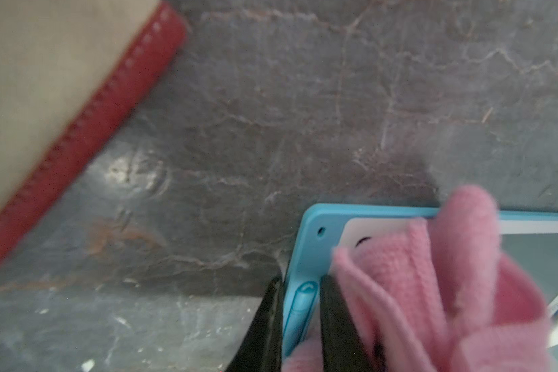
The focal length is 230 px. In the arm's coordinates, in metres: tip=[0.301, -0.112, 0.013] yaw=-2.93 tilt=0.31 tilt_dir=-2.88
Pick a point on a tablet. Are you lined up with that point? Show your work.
Tablet: at (557, 245)
Spot straight below the gripper: (298, 293)
Error right in the picture ≈ 0.181 m
Error up in the picture ≈ -0.025 m, ignoring height (the point only appears above the landing spot because of the viewpoint)
Picture right, in the arm's axes = (cos(yaw), sin(yaw)) = (cos(-2.93), sin(-2.93)) = (-0.978, -0.210)
Picture up, in the arm's axes = (-sin(yaw), cos(yaw)) = (0.210, -0.978)
Move = error right × picture right + error up × picture up = 0.181 × (-0.978, -0.210) + (-0.025) × (0.210, -0.978) = (-0.182, -0.014) m
Target = tip + move = (0.301, -0.112) + (-0.182, -0.014) = (0.119, -0.126) m
Length of the move = √((-0.182)² + (-0.014)²) = 0.183 m
Lined up (within 0.02 m)? 0.183 ≥ 0.02, so no
